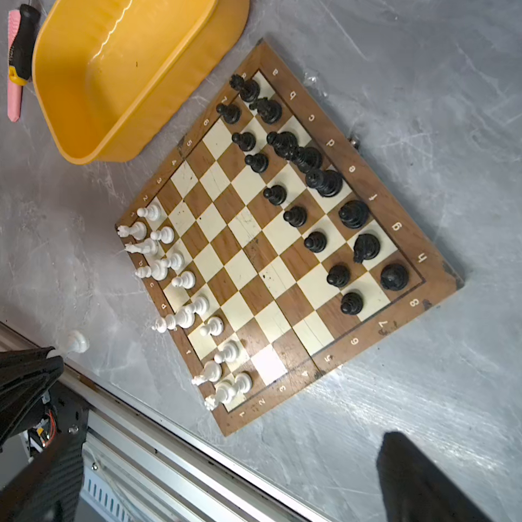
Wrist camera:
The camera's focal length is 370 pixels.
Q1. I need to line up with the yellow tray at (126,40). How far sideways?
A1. Left by 4.4 inches.

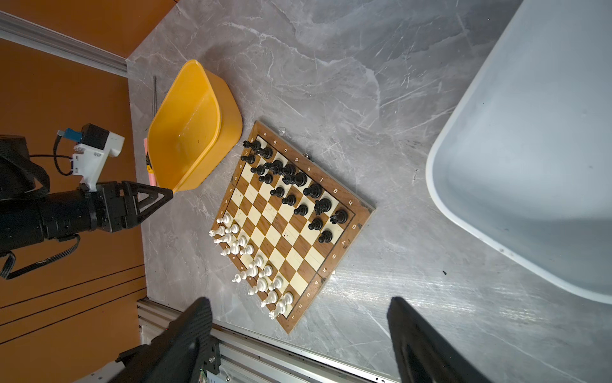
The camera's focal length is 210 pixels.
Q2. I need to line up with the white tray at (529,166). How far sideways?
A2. Right by 8.7 inches.

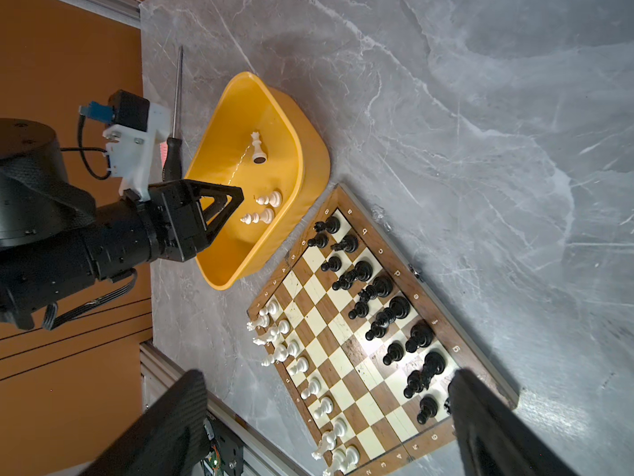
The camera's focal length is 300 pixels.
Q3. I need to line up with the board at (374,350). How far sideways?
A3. Right by 2.0 inches.

